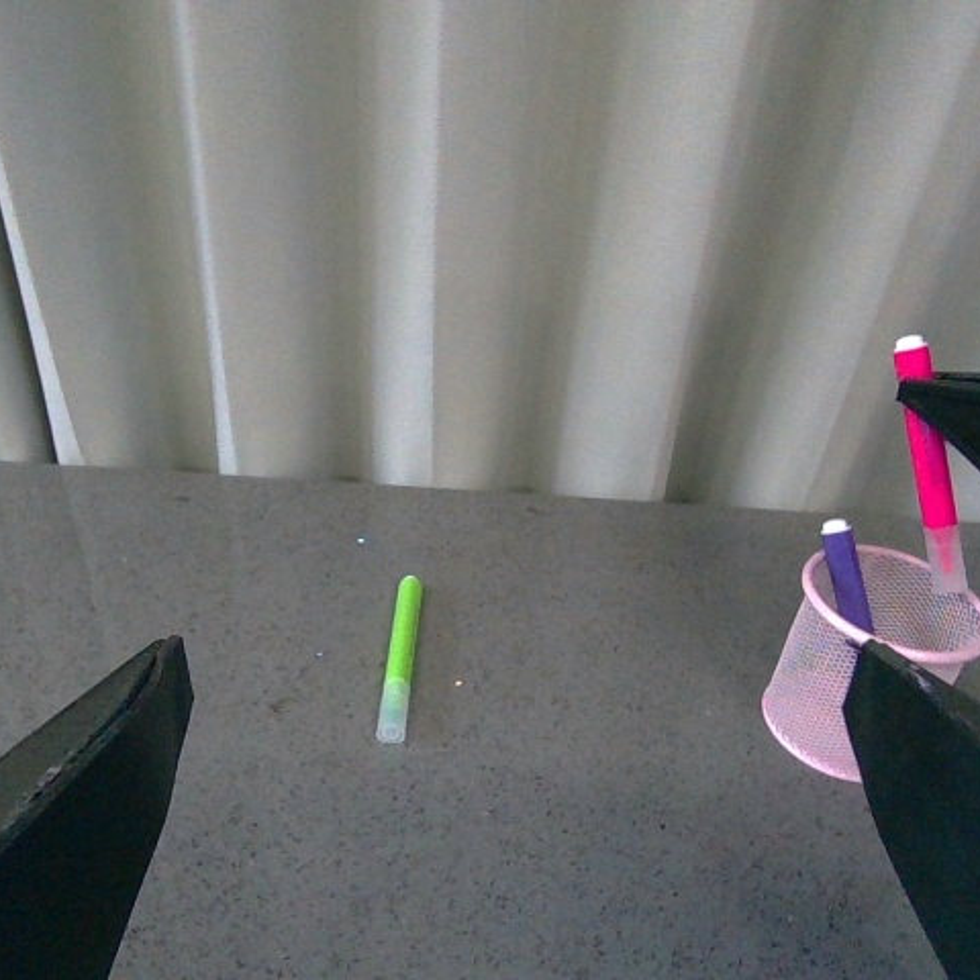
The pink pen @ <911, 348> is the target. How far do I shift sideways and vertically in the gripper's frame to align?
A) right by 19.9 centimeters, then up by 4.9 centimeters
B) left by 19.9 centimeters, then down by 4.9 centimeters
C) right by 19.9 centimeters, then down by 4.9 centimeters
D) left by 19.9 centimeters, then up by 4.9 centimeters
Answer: C
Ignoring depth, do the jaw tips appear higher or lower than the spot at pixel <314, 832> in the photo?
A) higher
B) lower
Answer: A
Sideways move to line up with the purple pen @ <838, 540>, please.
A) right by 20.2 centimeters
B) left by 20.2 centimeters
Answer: A
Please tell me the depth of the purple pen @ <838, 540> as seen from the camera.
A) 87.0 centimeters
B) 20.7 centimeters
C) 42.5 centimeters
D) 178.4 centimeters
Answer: C
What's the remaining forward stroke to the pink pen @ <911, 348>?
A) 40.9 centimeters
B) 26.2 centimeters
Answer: B
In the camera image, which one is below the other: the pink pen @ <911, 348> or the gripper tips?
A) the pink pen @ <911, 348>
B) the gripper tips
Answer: B
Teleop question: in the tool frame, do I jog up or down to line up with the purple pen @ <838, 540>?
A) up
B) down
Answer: B
